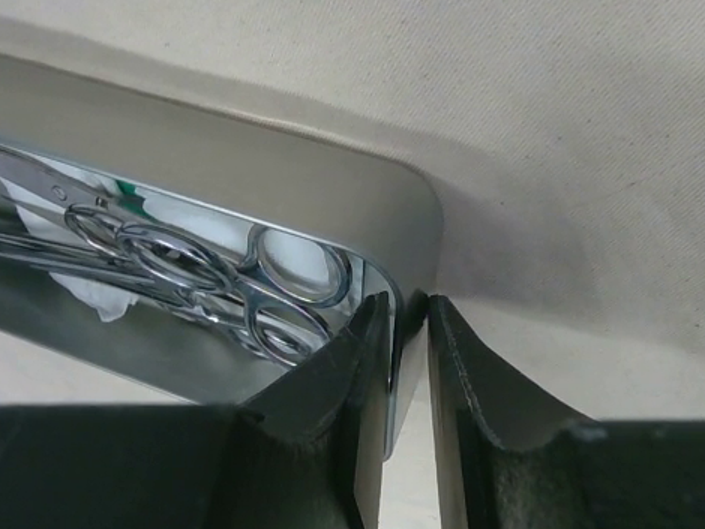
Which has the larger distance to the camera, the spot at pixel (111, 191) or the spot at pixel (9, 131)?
The spot at pixel (111, 191).
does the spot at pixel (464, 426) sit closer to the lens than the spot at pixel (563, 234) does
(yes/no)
Yes.
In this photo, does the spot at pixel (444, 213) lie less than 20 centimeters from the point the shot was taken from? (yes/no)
Yes.
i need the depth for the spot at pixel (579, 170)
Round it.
11 centimeters.
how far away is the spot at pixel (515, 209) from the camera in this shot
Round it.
13 centimeters.
